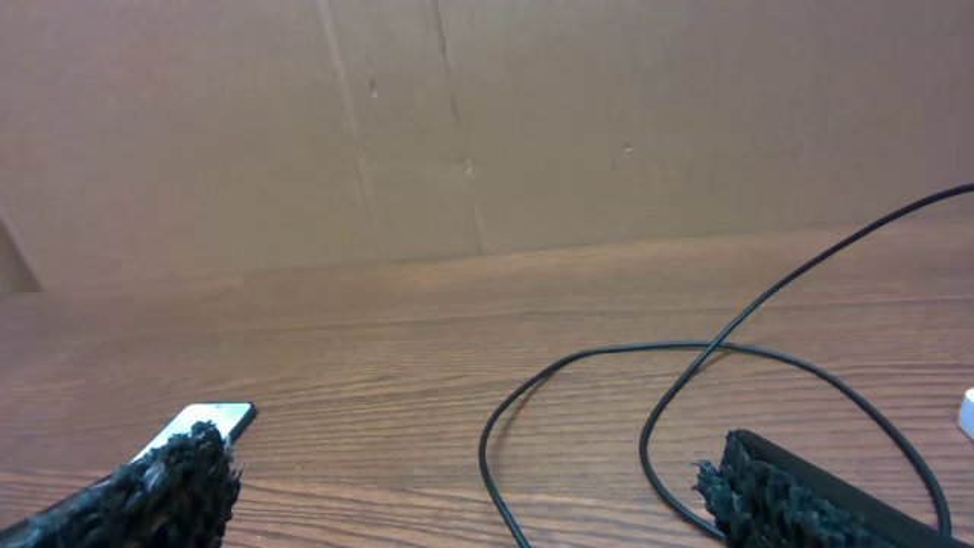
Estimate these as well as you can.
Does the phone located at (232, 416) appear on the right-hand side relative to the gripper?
no

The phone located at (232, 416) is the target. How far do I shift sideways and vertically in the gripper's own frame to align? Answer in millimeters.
Left 216mm, down 216mm.

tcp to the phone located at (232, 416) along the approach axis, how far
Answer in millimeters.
Approx. 258mm.

